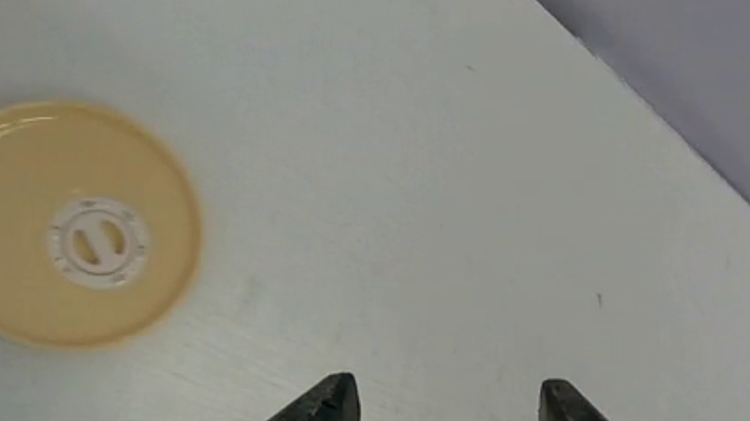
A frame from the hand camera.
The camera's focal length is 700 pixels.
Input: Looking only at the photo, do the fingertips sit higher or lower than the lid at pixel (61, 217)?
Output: lower
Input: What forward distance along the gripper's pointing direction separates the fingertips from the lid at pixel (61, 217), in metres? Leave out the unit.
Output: 0.150
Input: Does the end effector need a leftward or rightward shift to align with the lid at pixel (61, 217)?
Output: left
